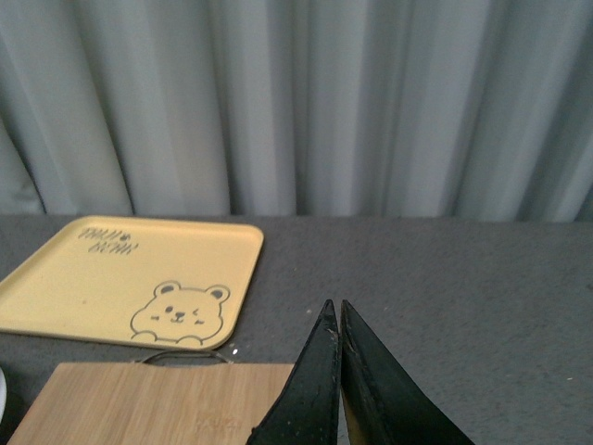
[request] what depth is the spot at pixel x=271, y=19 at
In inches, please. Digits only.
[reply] 17.8
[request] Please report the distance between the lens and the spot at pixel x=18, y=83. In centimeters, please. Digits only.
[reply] 50.1
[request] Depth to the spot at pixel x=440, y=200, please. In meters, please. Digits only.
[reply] 0.597
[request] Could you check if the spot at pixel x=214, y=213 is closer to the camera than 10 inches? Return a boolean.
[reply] false
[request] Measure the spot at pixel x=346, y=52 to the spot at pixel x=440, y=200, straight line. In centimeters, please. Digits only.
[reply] 27.5
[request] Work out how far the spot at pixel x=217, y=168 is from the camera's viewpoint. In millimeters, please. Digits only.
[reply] 572
